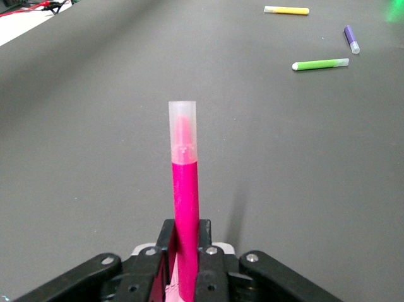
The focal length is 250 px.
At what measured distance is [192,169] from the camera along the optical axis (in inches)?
5.32

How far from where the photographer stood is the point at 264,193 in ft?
1.026

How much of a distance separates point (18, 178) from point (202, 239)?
293 millimetres

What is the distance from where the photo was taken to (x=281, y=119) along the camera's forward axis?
1.338 feet

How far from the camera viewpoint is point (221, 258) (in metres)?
0.114

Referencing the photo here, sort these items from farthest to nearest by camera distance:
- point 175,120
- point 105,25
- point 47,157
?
point 105,25 → point 47,157 → point 175,120

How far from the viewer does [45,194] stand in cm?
29.6

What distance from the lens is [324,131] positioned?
15.51 inches

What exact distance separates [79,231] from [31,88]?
308mm

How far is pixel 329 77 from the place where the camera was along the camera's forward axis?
500 millimetres

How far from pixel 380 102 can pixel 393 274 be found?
32.6 centimetres

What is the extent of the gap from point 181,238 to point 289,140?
28.6cm

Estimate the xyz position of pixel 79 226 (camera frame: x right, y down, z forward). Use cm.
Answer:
(-13.9, 8.2, 27.2)

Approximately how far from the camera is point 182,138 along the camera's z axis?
0.429ft

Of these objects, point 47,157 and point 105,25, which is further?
point 105,25

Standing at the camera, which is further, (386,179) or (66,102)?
(66,102)

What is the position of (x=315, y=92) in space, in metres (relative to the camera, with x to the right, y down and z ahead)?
(0.212, -0.118, 0.464)
